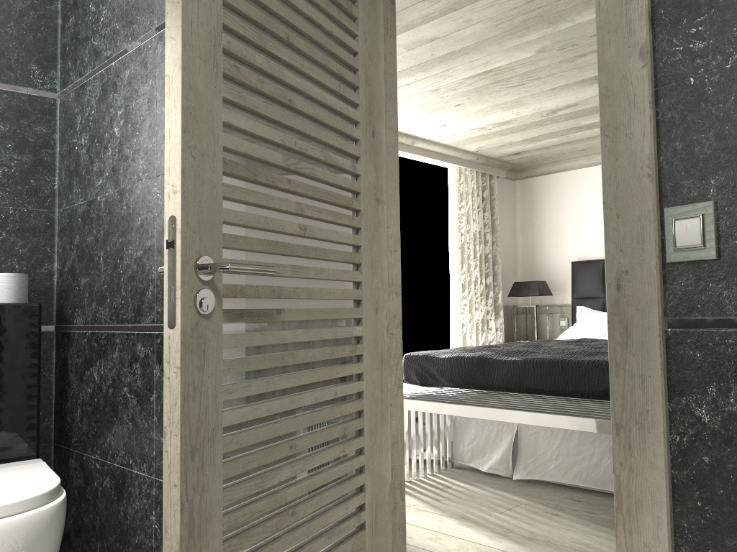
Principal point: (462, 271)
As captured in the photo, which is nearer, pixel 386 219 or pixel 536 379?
pixel 386 219

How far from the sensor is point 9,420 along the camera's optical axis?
265cm

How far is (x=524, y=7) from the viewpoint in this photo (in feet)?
11.5

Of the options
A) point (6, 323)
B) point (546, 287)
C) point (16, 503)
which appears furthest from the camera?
point (546, 287)

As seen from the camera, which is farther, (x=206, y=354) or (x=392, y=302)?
(x=392, y=302)

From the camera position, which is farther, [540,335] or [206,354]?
[540,335]

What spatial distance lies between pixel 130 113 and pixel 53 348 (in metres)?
1.26

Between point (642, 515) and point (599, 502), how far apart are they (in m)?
2.21

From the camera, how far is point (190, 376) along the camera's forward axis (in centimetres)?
149

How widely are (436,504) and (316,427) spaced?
5.93 ft

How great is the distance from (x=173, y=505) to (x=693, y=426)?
3.95 ft

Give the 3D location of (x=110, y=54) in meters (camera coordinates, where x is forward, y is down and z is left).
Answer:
(2.66, -0.92, 1.49)

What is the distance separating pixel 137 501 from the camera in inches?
92.6

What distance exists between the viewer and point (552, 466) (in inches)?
154

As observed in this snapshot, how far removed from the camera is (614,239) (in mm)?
1573

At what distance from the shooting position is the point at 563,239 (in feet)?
24.0

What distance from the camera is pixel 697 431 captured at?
4.63ft

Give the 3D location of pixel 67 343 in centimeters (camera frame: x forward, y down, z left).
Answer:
(288, 33, 181)

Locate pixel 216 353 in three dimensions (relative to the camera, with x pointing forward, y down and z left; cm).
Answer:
(158, 21, 62)

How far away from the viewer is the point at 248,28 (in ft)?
5.75

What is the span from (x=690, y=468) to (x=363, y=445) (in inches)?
47.7

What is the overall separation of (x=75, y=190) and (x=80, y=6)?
86 cm

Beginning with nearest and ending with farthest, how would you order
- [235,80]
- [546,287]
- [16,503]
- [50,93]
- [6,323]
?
[235,80] → [16,503] → [6,323] → [50,93] → [546,287]
